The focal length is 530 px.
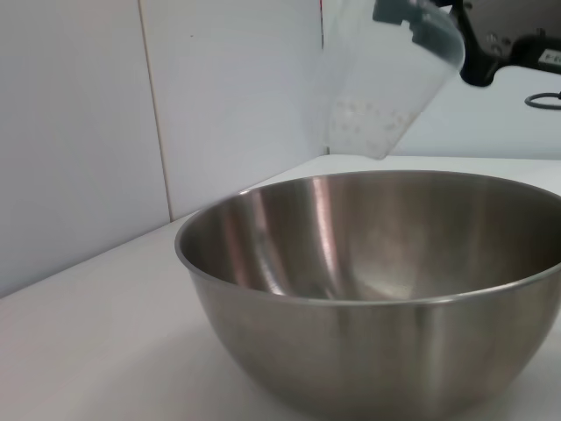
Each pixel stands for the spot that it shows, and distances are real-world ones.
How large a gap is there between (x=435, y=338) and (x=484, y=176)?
6.83 inches

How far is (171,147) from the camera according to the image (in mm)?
618

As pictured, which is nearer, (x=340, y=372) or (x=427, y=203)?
(x=340, y=372)

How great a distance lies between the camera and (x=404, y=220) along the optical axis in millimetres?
394

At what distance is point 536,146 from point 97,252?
602mm

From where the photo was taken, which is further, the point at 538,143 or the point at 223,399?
the point at 538,143

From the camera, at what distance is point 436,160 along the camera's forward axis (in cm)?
81.9

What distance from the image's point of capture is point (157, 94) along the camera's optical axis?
59.3cm

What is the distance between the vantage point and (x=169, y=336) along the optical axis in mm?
377

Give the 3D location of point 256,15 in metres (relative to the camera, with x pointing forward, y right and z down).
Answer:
(0.726, -0.025, -0.267)

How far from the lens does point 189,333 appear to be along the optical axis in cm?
37.7

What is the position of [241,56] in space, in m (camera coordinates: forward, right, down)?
(0.708, -0.044, -0.207)

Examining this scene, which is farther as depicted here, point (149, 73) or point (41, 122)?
point (149, 73)

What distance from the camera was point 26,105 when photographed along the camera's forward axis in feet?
1.548

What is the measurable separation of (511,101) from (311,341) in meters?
0.651

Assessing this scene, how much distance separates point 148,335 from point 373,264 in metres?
0.173

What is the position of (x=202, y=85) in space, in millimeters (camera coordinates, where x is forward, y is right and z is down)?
(651, -88, -155)

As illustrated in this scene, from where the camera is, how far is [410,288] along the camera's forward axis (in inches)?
15.44

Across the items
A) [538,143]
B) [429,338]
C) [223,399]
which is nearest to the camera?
[429,338]

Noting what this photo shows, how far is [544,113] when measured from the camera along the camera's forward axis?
0.739 metres

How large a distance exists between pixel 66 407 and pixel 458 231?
0.270 m

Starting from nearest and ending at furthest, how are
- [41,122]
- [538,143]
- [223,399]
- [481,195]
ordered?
[223,399]
[481,195]
[41,122]
[538,143]

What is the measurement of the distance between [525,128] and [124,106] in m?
0.546
